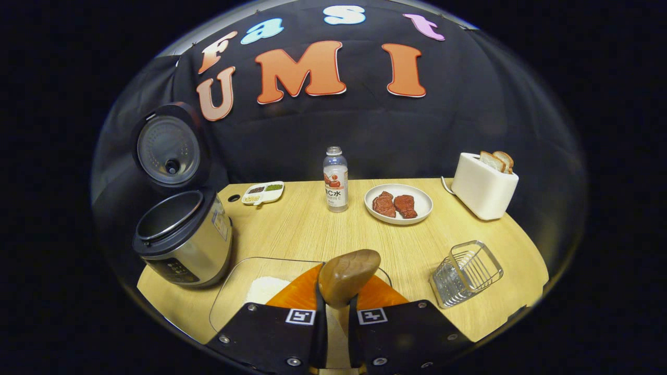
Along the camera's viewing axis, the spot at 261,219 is 18.0 in out.
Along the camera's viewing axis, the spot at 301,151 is 25.6 in out.
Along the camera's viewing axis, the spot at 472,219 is 13.7 in out.
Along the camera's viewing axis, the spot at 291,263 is 11.9 in out.
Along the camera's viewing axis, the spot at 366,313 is 2.5 in out.
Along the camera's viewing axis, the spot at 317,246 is 13.7 in out.
